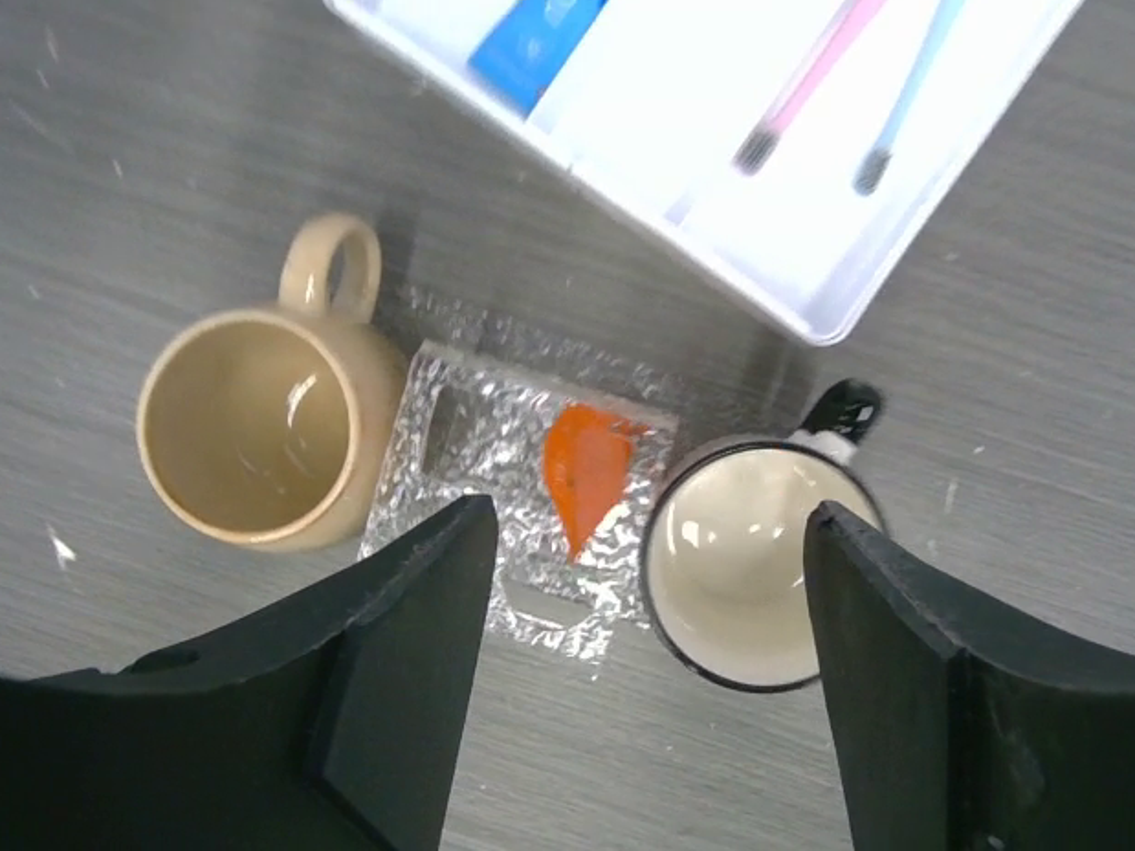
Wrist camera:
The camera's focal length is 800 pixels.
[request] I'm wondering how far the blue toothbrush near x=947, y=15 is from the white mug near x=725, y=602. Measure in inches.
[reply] 11.2 in
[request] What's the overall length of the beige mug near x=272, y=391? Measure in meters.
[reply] 0.127 m
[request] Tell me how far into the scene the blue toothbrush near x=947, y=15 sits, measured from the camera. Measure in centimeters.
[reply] 36.3 cm
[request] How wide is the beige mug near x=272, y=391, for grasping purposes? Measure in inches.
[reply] 3.3 in
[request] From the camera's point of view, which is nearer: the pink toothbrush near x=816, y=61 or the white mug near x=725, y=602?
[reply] the white mug
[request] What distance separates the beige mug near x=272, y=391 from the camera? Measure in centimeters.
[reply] 34.7 cm
